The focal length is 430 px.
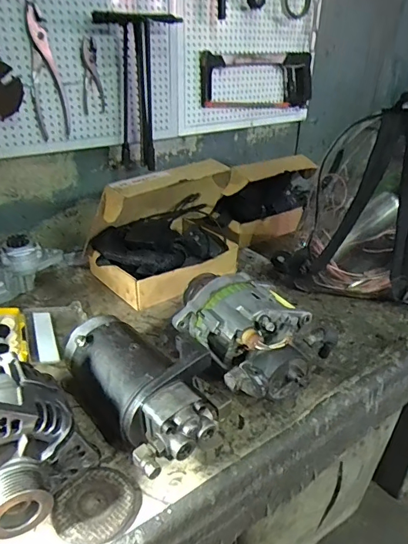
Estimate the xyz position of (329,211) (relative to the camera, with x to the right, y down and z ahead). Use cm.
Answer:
(25.8, -12.4, 89.3)

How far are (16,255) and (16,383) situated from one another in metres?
0.443

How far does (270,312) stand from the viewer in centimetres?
64.4

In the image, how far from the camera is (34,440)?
0.450m

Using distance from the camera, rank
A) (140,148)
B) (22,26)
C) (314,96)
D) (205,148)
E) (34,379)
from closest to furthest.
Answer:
(34,379) < (22,26) < (140,148) < (205,148) < (314,96)

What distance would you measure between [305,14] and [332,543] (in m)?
1.352

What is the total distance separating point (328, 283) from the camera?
0.918 meters

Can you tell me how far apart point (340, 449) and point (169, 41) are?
3.025 ft

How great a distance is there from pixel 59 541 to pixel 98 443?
0.440 feet

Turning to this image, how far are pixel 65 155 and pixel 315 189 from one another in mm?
564

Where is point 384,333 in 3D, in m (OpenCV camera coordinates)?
(0.344, 0.118, 0.828)

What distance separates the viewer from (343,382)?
2.315ft

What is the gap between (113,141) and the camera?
1.035m

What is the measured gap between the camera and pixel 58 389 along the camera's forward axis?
20.47 inches

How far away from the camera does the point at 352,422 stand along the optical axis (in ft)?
2.292

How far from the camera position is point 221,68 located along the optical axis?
1.107 metres

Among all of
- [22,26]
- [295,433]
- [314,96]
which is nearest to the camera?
[295,433]

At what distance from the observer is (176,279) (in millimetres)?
893

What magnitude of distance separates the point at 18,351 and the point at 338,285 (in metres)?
0.630

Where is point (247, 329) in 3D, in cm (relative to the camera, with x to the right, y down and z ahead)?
(6.1, 8.2, 61.1)

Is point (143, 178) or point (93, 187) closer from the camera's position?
point (143, 178)

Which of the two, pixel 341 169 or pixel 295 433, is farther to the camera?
pixel 341 169
